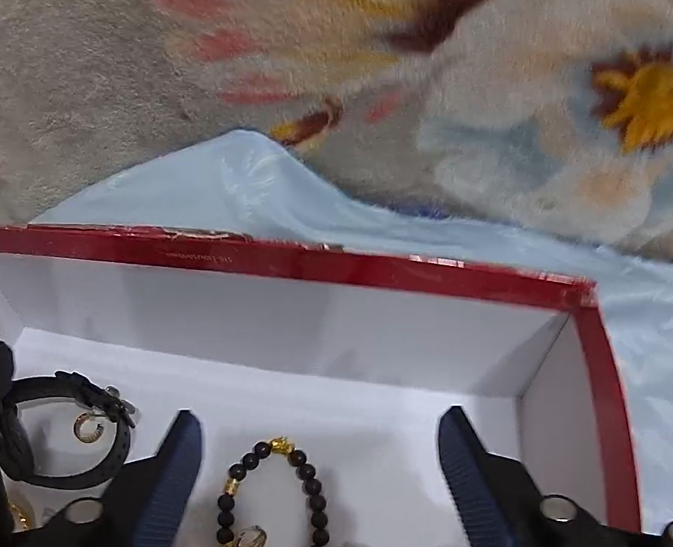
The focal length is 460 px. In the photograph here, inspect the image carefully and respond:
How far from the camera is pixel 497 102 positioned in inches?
8.79

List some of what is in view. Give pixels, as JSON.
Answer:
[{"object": "black bead bracelet", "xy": [273, 512]}]

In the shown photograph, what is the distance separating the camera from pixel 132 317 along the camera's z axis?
8.98 inches

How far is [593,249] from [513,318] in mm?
142

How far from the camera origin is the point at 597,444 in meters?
0.133

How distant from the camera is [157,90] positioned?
241 mm

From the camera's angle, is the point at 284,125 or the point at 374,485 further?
the point at 284,125

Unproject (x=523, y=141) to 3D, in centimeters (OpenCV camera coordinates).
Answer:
(10.5, -7.5, 23.9)

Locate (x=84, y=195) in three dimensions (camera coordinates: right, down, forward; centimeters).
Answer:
(-17.5, -5.7, 28.7)

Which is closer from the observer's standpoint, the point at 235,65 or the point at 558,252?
the point at 235,65

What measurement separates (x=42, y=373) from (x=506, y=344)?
261 millimetres

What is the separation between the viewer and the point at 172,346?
241mm

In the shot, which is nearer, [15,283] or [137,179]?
[15,283]

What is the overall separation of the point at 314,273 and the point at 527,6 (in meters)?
0.160

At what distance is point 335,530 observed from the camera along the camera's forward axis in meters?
0.181

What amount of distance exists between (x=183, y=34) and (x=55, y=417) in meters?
0.221

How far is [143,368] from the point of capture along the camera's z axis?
24.1cm

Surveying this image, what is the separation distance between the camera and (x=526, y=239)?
0.266 metres
